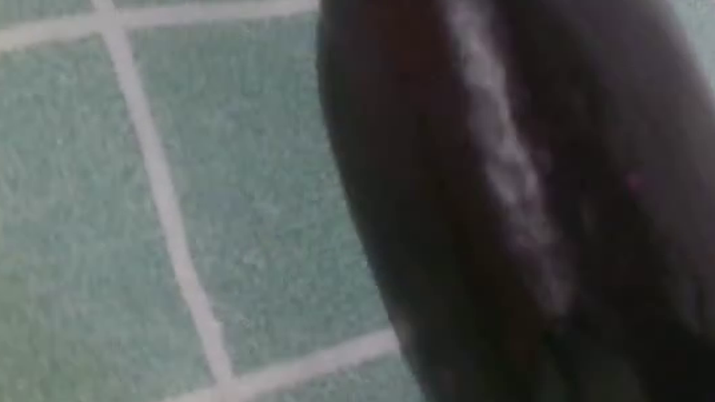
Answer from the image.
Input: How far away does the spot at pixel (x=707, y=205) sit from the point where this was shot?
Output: about 13.0 cm
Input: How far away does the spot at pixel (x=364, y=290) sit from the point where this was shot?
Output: about 16.4 cm
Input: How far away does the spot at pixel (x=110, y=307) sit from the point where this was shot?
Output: about 14.4 cm
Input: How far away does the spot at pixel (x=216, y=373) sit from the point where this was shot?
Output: about 14.8 cm
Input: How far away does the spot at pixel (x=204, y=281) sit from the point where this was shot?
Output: about 15.2 cm
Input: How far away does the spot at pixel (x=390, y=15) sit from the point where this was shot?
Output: about 13.8 cm
